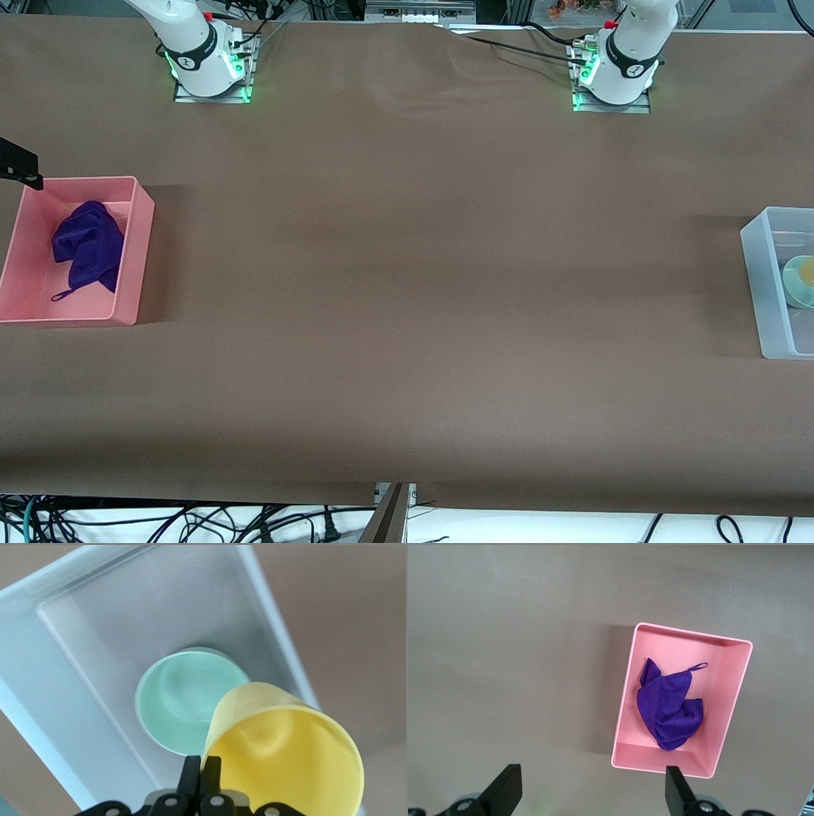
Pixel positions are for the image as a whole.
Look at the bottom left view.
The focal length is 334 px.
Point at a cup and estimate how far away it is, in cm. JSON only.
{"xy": [285, 763], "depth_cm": 21.5}
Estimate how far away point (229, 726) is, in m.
0.15
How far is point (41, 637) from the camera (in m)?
0.36
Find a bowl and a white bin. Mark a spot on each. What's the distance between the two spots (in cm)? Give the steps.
Bowl: pixel (182, 701), depth: about 38.5 cm
White bin: pixel (75, 603), depth: about 35.2 cm
Gap across the image: about 15.5 cm
Depth gap = 38.5 - 35.2 = 3.3 cm
Distance = sqrt(gap across the image^2 + depth gap^2) = sqrt(15.5^2 + 3.3^2) = 15.8 cm
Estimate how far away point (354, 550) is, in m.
0.32
